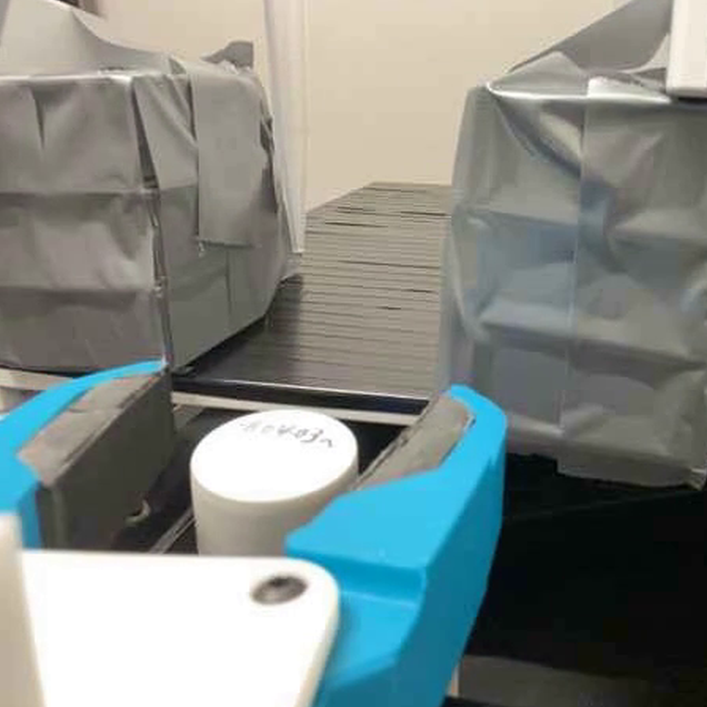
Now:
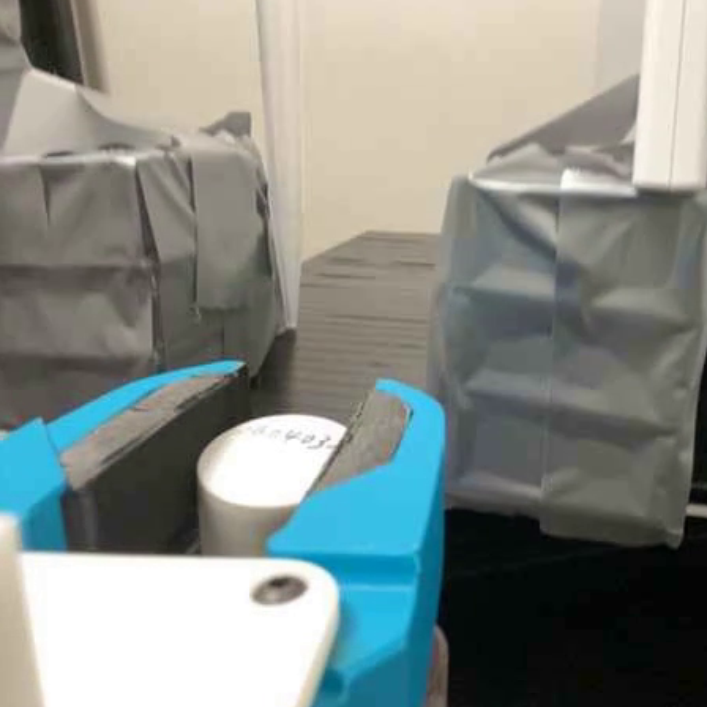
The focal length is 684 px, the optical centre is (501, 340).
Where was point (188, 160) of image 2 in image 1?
[187, 82]
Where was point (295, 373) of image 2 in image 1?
[303, 315]
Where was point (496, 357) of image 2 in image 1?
[514, 286]
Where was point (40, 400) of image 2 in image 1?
[39, 338]
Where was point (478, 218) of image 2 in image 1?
[497, 131]
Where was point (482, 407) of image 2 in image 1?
[499, 340]
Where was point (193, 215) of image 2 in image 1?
[194, 142]
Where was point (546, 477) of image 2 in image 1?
[566, 414]
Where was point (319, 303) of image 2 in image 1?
[326, 250]
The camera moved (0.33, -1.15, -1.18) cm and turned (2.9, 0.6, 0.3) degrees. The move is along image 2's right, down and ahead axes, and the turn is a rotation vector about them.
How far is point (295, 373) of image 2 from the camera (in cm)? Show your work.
Match in image 1: (303, 315)
Lens distortion: small
Without the rotation = (303, 315) rotated by (-2.9, -0.6, -0.3) degrees = (295, 351)
Shift in y = 351 - 373 = -22 px
Pixels from centre = 351 - 340 = 11 px
Depth = (focal length * move down - pixels from centre * move ahead) / shift = (684 * (-1.15) - 11 * (-1.18)) / (-22) = (-786.6 - (-12.98)) / (-22) = -773.62 / (-22) = 35.2 cm
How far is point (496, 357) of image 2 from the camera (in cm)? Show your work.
Match in image 1: (514, 286)
Lens distortion: small
Without the rotation = (514, 286) rotated by (-2.9, -0.6, -0.3) degrees = (507, 321)
Shift in y = 321 - 357 = -36 px
Pixels from centre = 321 - 340 = -19 px
Depth = (focal length * move down - pixels from centre * move ahead) / shift = (684 * (-1.15) - (-19) * (-1.18)) / (-36) = (-786.6 - 22.42) / (-36) = -809.02 / (-36) = 22.5 cm
